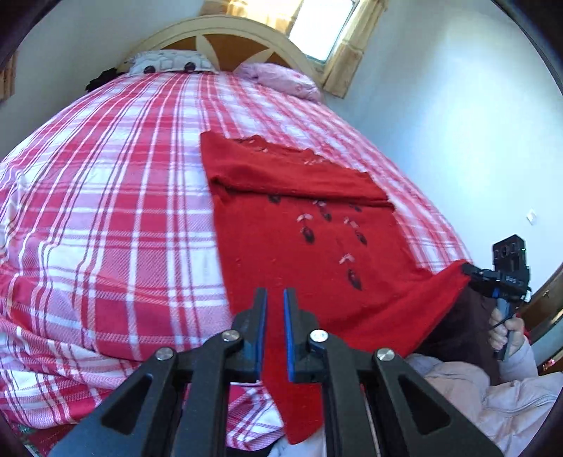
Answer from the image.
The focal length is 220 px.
- How far from the camera would you say the spot at pixel x=246, y=419 is?
- 13.5 centimeters
- In terms of distance from the camera, by what margin does the red sweater at x=299, y=227 exceed the bed at x=105, y=211?
- 8.9 centimeters
- Guess how far the spot at pixel x=360, y=303 is from the lens.
- 24.5 centimeters
- Need depth of the spot at pixel x=223, y=345 from the camera.
- 7.6 centimeters
- Could you estimate how far the spot at pixel x=230, y=370 is from the camera?
- 6.8 centimeters
